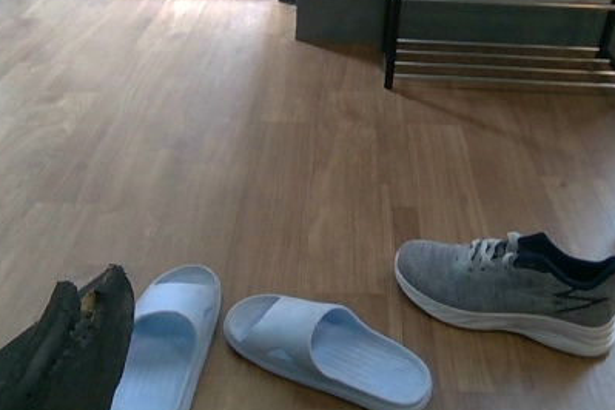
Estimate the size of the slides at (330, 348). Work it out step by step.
True size ≈ 24.1 cm
Edges: (230, 309), (432, 388)
Size in the image = √((432 - 230)² + (388 - 309)²) = 217 px
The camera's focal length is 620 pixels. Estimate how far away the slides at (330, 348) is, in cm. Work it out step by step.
Depth = focal length × true size / size in the image = 620 × 24.1 / 217 = 68.9 cm
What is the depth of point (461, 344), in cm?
70.0
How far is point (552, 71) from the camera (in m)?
1.316
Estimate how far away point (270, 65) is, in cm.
133.4
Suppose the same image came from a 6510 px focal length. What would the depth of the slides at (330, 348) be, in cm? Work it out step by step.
Depth = focal length × true size / size in the image = 6510 × 24.1 / 217 = 723.0 cm
